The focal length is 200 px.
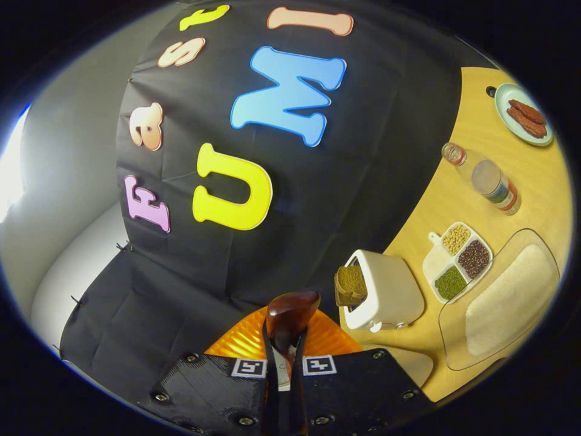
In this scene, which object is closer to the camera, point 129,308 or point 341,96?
point 341,96

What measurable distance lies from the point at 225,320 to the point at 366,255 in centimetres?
79.3

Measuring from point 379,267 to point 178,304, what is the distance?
1.00 metres

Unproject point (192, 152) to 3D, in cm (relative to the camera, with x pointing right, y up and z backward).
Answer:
(-33.8, 26.0, -58.3)

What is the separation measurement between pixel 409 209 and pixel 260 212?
1.660ft

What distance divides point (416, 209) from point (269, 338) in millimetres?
589

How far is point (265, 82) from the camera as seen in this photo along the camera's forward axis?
1.428ft

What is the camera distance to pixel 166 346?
706mm

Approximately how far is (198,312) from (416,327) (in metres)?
0.97

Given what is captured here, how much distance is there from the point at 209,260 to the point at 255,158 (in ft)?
1.75

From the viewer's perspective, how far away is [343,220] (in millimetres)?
624

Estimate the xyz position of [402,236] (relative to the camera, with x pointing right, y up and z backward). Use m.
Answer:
(0.357, -0.065, -0.546)

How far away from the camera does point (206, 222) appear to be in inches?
28.14

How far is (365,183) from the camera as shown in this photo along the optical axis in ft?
1.81

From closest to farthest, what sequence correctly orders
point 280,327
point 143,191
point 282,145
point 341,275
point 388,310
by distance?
point 280,327, point 388,310, point 341,275, point 282,145, point 143,191

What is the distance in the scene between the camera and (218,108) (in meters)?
0.49

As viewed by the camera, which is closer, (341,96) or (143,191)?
(341,96)

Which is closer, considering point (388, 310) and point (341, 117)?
point (388, 310)

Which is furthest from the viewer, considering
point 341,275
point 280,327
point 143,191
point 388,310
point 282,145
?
point 143,191

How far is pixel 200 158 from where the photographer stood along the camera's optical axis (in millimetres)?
584

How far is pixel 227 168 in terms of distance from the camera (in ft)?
1.93

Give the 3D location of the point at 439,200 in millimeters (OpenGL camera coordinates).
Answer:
(407, 57, -417)

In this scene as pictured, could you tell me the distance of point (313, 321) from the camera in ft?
0.34
